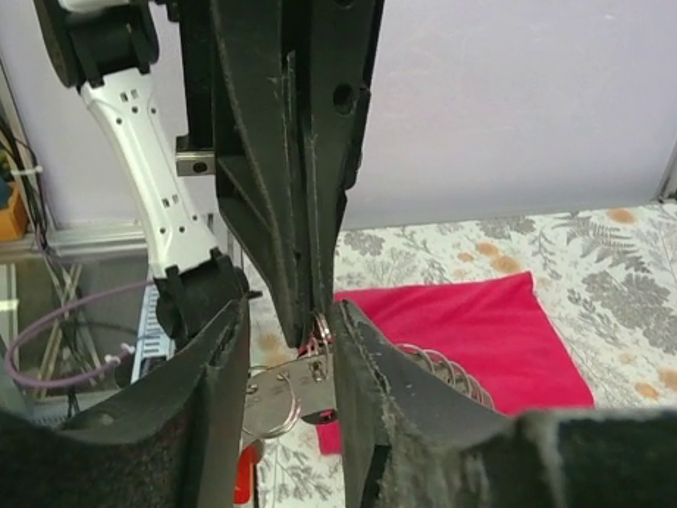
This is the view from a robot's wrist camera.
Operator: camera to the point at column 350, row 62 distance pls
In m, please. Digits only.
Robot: 0.186
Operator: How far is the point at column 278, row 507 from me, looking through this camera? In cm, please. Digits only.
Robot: 52.3
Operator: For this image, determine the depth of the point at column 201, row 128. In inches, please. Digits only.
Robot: 9.0
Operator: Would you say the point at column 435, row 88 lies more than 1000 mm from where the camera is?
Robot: no
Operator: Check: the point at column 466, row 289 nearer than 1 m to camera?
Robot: yes
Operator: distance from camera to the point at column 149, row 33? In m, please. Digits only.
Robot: 0.514
